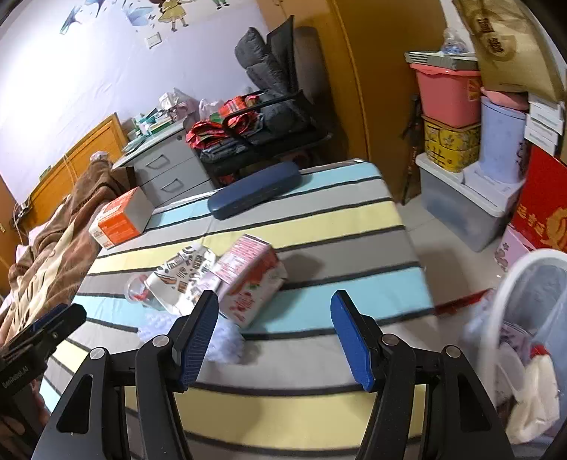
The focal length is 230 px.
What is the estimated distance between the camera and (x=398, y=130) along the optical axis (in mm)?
722

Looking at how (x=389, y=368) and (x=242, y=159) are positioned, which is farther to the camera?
(x=242, y=159)

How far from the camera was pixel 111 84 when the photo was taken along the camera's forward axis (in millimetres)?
886

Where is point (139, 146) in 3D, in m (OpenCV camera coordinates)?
(-0.637, -0.383, 0.837)

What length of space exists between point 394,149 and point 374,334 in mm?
871

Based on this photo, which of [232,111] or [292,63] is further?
[232,111]

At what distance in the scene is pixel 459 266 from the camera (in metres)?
0.65

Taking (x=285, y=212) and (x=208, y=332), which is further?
(x=285, y=212)

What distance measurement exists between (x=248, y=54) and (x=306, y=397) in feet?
2.96

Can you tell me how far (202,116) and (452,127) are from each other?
1.10 m

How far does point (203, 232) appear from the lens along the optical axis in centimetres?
32.9

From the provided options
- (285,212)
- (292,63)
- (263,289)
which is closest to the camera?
(263,289)

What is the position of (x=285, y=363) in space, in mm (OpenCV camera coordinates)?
(3, 107, 162)

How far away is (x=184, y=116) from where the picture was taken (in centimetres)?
98.5

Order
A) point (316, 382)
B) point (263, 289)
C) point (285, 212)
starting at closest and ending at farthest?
point (316, 382)
point (263, 289)
point (285, 212)

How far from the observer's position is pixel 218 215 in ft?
1.07

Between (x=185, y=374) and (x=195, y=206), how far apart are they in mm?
366

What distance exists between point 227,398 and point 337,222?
21.6 centimetres

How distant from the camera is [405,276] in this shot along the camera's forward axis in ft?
0.61

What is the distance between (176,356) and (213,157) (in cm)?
79.6

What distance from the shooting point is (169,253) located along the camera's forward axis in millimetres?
317

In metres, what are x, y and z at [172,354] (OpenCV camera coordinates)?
(-0.038, 0.043, 0.064)

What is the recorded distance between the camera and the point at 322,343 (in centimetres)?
16.7
